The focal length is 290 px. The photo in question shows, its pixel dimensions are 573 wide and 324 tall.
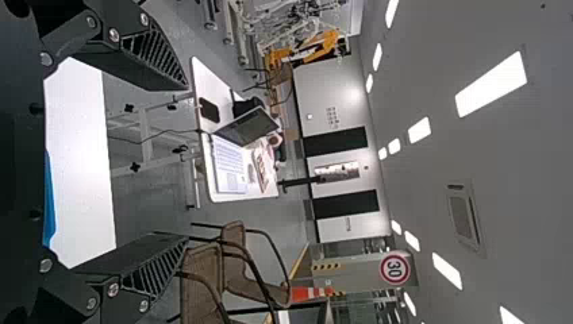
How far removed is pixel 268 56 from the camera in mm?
5868

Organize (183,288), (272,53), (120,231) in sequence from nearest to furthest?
1. (183,288)
2. (120,231)
3. (272,53)

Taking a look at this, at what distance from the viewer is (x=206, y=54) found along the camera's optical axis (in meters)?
3.13

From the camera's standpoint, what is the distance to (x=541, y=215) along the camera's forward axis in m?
2.34

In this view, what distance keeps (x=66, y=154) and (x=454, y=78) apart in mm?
3889

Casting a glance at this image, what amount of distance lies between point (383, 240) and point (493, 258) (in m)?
4.60

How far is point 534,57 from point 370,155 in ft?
17.92

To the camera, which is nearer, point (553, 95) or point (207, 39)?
point (553, 95)

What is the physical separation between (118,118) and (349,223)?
7.05 m

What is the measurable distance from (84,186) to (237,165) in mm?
916

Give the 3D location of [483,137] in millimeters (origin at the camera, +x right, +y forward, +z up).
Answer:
(2005, 3032, 249)

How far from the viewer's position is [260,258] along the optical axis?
3.77 metres

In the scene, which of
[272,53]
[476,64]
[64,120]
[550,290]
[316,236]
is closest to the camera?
[64,120]

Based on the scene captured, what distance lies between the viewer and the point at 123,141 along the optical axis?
165.1 cm

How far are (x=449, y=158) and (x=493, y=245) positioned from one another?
123.1cm

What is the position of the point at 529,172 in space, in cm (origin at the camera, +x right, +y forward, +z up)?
(198.3, 241.7, -9.4)

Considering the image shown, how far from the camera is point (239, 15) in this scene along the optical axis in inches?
174.98

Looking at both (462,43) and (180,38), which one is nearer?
(180,38)

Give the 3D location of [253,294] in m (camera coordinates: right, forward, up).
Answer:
(-0.226, 1.776, -0.817)

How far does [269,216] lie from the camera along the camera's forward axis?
4.50 m

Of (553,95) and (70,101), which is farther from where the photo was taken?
(553,95)

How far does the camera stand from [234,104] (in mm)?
1546

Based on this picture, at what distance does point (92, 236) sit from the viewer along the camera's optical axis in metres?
0.50
